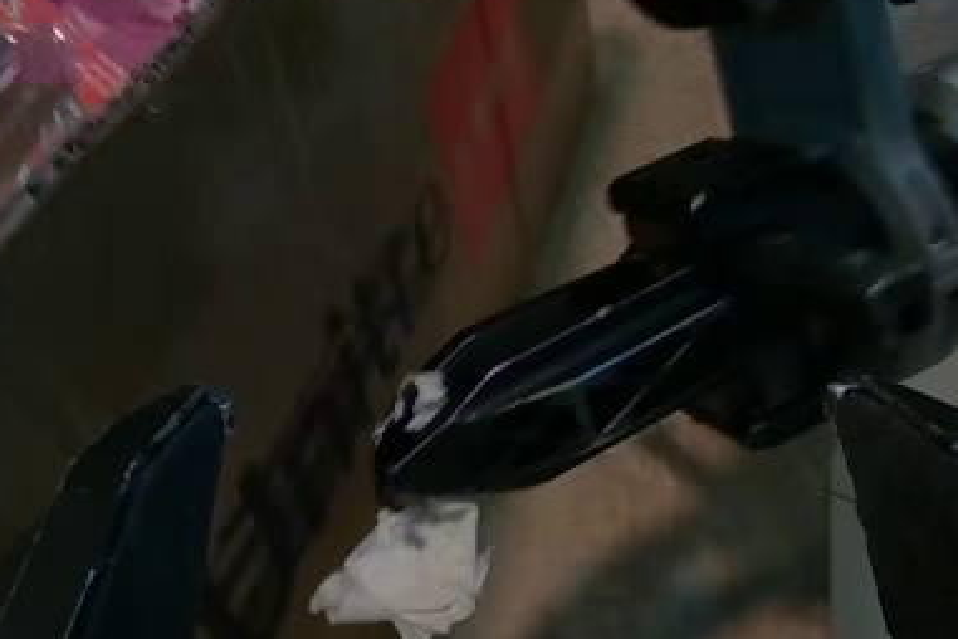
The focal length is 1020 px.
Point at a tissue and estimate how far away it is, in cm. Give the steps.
Position in the image: (408, 567)
Opposite edges: (357, 546), (482, 591)
Size in pixels = √((482 - 357)² + (591 - 546)²) = 133 px
True size ≈ 2.4 cm
Distance from the camera = focal length × true size / size in pixels = 1020 × 2.4 / 133 = 18.4 cm
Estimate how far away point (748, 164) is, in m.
0.211
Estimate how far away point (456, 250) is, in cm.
28.3
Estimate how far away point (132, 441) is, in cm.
9.1
